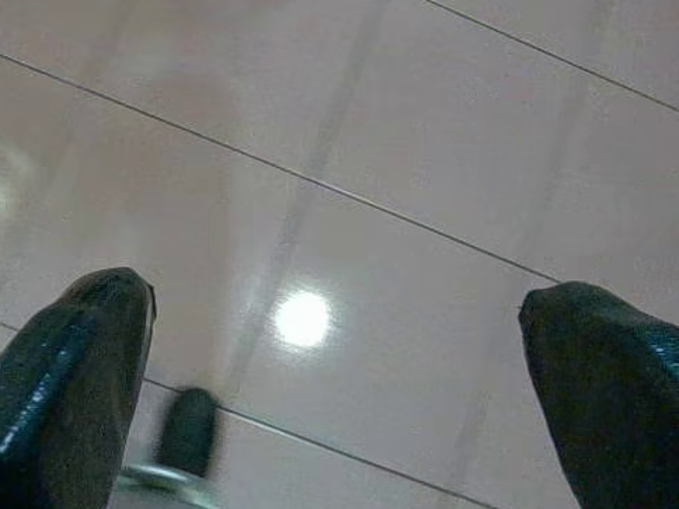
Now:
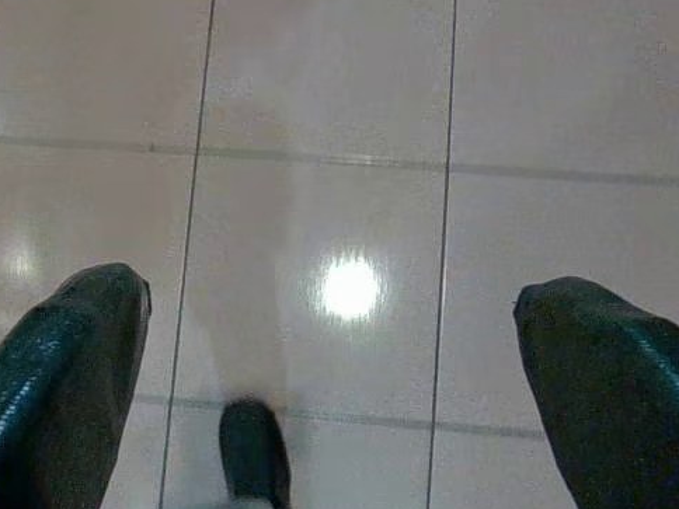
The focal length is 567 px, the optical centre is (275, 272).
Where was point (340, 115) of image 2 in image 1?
[431, 181]
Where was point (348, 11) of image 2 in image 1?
[460, 90]
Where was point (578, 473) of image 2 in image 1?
on the gripper
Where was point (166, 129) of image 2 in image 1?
[271, 143]
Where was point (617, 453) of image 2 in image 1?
on the gripper
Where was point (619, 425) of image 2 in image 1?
on the gripper
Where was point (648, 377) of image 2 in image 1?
on the gripper
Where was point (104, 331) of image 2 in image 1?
on the gripper
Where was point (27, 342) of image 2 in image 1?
on the gripper
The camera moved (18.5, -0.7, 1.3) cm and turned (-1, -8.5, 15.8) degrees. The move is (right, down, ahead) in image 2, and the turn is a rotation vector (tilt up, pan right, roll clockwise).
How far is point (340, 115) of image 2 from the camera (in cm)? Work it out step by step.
Same point in image 1: (431, 181)
Lens distortion: small
With the camera's turn undone = (431, 181) rotated by (1, 8.5, -15.8) degrees = (491, 113)
Parallax in x = 491 - 340 = 151 px
Pixels from centre = 491 - 275 = 216 px
Depth = (focal length · move right - pixels from centre · move ahead) / parallax = (567 · 18.5 - 216 · 1.3) / 151 = (10489.5 - 280.8) / 151 = 10208.7 / 151 = 67.6 cm
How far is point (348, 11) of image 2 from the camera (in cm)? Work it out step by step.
Same point in image 1: (460, 90)
Lens distortion: small
With the camera's turn undone = (460, 90) rotated by (1, 8.5, -15.8) degrees = (496, 10)
Parallax in x = 496 - 348 = 148 px
Pixels from centre = 496 - 275 = 221 px
Depth = (focal length · move right - pixels from centre · move ahead) / parallax = (567 · 18.5 - 221 · 1.3) / 148 = (10489.5 - 287.3) / 148 = 10202.2 / 148 = 68.9 cm
